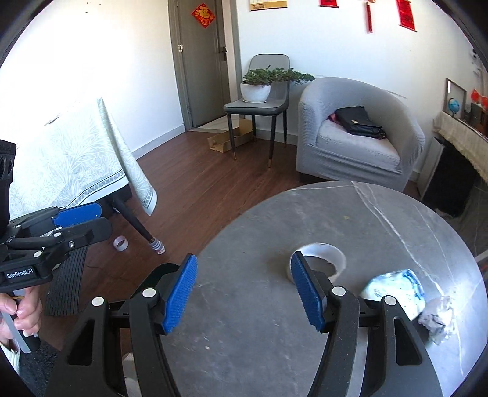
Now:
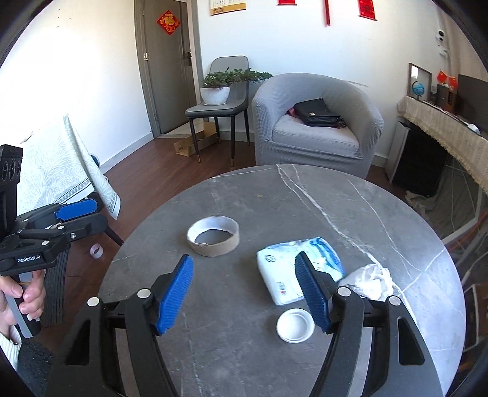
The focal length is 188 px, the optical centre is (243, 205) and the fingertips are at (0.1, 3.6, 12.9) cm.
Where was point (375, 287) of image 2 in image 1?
[449, 316]
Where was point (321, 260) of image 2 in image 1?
[411, 292]
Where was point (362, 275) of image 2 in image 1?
[441, 305]
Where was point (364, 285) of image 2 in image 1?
[443, 315]
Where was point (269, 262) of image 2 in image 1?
[378, 297]
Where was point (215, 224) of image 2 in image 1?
[314, 251]
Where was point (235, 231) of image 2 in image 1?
[339, 261]
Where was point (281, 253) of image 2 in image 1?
[383, 286]
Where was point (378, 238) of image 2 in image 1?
[441, 267]
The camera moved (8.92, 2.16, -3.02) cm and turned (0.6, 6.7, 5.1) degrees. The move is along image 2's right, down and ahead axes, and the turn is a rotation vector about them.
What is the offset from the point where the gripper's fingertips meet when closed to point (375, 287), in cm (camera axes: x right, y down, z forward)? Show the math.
In image 1: (449, 316)
Lens distortion: too large to triangulate
Depth by eye ≈ 11.7 cm
Right of the camera ≈ 11.1 cm
Down from the camera ≈ 6.8 cm
From the fingertips = (right, down, depth) - fingertips = (11.1, 6.8, 11.7) - (0.1, 3.6, 12.9) = (11.0, 3.2, -1.2) cm
Between the fingers? no
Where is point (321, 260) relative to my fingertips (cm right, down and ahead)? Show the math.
In image 1: (411, 292)
Lens distortion: too large to triangulate
Depth by eye ≈ 16.7 cm
Right of the camera ≈ 7.6 cm
Down from the camera ≈ 5.4 cm
From the fingertips = (right, down, depth) - fingertips = (7.6, 5.4, 16.7) - (0.1, 3.6, 12.9) = (7.5, 1.8, 3.8) cm
Between the fingers? no
